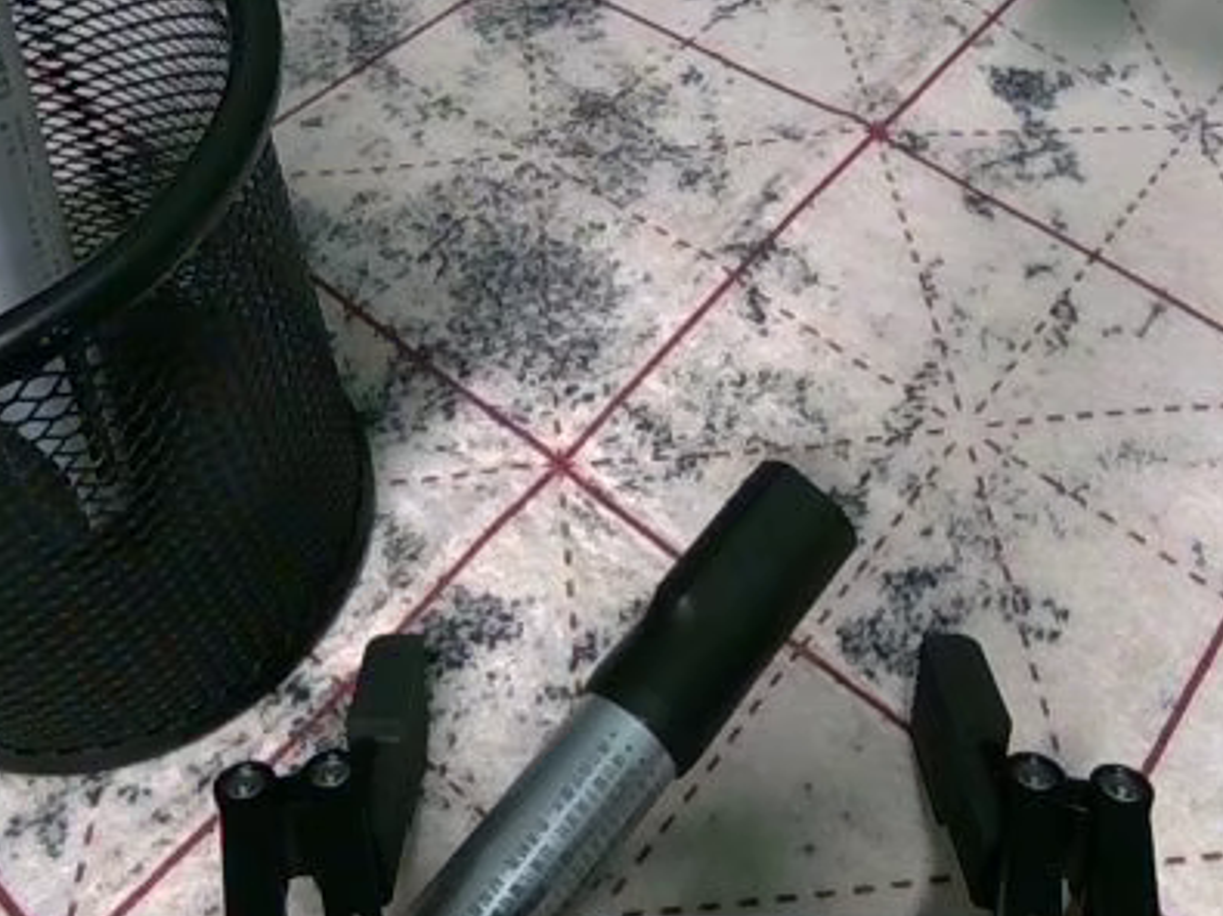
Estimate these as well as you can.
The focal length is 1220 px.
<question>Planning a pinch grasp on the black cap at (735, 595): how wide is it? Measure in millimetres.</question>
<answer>19</answer>
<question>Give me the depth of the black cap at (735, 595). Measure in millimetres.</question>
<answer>175</answer>
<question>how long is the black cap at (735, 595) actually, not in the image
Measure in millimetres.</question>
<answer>44</answer>
